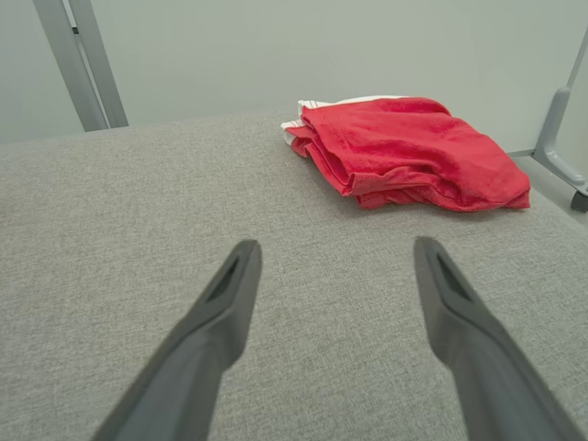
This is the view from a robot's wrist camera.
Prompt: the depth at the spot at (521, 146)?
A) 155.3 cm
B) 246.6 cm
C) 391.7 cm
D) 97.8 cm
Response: D

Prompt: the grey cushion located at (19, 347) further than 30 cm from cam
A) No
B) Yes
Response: A

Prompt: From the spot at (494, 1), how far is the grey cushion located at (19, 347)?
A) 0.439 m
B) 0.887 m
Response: B

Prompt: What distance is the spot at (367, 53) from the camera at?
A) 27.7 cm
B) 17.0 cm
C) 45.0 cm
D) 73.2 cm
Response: D

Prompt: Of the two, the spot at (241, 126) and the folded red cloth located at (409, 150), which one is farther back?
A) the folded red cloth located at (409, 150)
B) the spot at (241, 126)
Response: B

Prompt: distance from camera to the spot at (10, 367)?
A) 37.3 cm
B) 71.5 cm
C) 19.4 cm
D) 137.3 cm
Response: C

